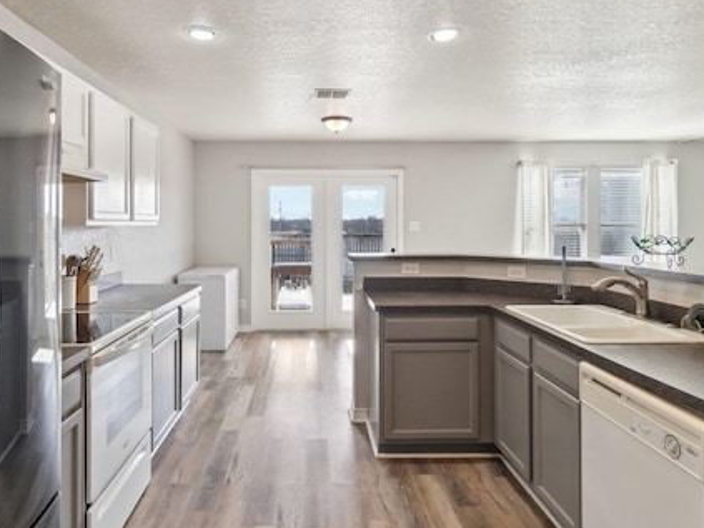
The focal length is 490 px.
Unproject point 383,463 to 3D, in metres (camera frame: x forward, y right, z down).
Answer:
(2.91, 0.17, 1.12)

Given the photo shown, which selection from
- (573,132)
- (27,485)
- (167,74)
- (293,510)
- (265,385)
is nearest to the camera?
(27,485)

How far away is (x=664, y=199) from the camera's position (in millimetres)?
6619

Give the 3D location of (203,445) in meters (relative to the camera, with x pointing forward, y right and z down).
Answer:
(3.06, -0.91, 1.10)

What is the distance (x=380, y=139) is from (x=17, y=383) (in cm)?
541

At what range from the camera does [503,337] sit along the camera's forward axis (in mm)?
2727

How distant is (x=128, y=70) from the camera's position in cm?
323

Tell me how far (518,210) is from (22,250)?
6234 mm

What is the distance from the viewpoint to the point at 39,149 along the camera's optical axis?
117cm

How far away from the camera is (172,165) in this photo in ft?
16.8

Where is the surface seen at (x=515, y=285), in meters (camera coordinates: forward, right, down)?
(3.22, 1.02, 0.13)

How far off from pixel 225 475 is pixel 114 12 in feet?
8.12

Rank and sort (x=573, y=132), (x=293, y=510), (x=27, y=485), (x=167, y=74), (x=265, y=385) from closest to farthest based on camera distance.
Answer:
1. (x=27, y=485)
2. (x=293, y=510)
3. (x=167, y=74)
4. (x=265, y=385)
5. (x=573, y=132)

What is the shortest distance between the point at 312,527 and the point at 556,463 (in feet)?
3.62

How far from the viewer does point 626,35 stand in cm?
279

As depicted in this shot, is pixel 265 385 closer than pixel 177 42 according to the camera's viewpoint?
No

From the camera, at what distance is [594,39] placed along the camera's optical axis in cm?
283

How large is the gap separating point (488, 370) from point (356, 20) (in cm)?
202

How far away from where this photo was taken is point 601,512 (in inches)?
73.0

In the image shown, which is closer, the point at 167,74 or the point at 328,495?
the point at 328,495

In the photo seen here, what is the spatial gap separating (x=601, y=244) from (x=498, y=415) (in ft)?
15.5

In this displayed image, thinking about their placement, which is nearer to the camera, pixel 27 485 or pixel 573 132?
pixel 27 485

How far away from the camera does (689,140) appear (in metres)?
6.54
